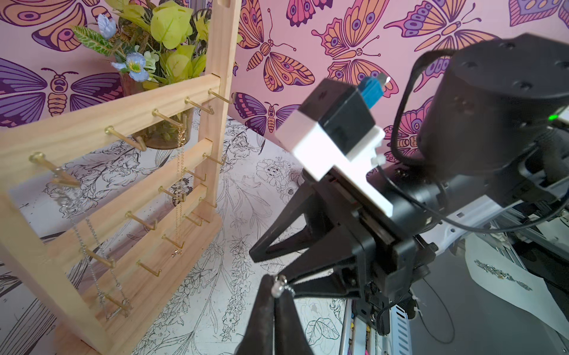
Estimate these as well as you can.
Looking at the surface at 203,146 and the surface at 226,269, what sits nearer the lens is the surface at 203,146.
Looking at the surface at 304,272 and the surface at 351,45, what sits nearer the lens is the surface at 304,272.
Looking at the surface at 179,283 and the surface at 430,27, what sits nearer the lens is the surface at 179,283.
The camera is separated from the surface at 491,22 by 0.412 meters.
The distance separating the surface at 304,272 and the surface at 430,27 is roughly 0.592 meters.
